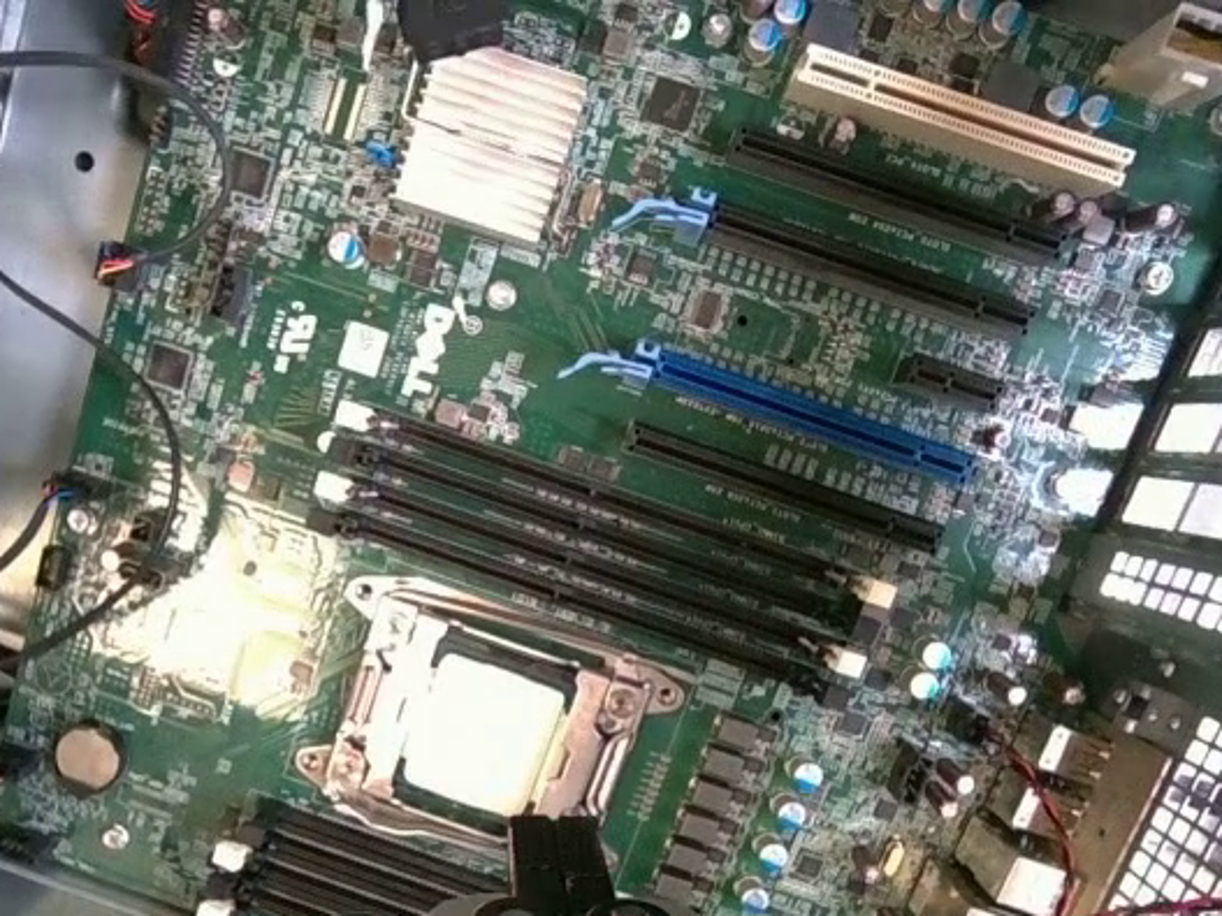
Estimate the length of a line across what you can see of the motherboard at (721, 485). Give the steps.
Physical span ≈ 26.8 cm
Endpoints: (145, 374), (1078, 555)
Apparent span = √((1078 − 145)² + (555 − 374)²) = 950 px
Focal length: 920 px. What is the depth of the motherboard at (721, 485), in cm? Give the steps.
Depth = focal length × physical span ÷ apparent span = 920 × 26.8 ÷ 950 = 26.0 cm
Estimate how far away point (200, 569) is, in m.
0.27
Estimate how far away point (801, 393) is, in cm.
24.9
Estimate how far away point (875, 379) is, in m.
0.25
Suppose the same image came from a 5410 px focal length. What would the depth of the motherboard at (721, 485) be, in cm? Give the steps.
Depth = focal length × physical span ÷ apparent span = 5410 × 26.8 ÷ 950 = 152.6 cm
